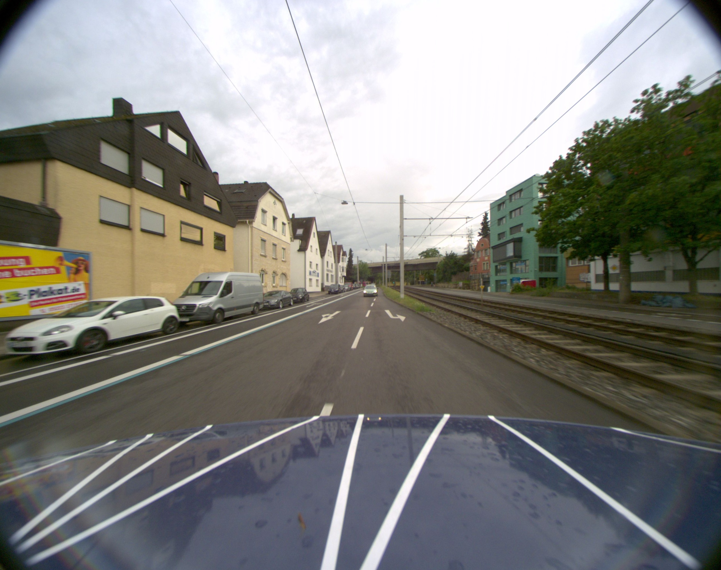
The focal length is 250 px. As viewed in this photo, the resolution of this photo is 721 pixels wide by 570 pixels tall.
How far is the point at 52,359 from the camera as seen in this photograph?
668 centimetres

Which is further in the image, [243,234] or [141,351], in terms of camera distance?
[243,234]

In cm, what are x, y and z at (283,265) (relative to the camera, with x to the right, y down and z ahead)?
(-1004, -281, 3234)

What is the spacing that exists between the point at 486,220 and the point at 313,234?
178 feet

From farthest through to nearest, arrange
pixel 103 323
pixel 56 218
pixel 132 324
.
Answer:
pixel 56 218
pixel 132 324
pixel 103 323

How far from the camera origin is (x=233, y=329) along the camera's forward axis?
417 inches

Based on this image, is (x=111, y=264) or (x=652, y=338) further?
(x=111, y=264)

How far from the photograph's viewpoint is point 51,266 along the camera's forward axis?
33.5 feet

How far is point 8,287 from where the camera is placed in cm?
903

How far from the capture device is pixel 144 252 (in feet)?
45.5

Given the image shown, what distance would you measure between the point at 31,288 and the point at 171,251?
6.43 metres

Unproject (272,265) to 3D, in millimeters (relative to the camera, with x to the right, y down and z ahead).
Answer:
(-10332, -2536, 29342)

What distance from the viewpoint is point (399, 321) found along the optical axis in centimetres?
1095

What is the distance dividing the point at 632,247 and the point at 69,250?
30.0 metres

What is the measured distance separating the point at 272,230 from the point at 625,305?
106 feet

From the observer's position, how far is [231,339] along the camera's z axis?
858cm

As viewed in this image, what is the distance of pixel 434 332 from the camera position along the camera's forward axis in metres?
8.36

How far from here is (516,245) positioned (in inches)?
1631

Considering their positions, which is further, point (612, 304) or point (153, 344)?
point (612, 304)

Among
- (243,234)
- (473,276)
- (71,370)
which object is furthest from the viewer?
(473,276)

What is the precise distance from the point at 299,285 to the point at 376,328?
113 feet

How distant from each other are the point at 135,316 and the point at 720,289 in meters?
36.0

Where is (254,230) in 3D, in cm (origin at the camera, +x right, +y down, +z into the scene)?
(-1080, -576, 2543)
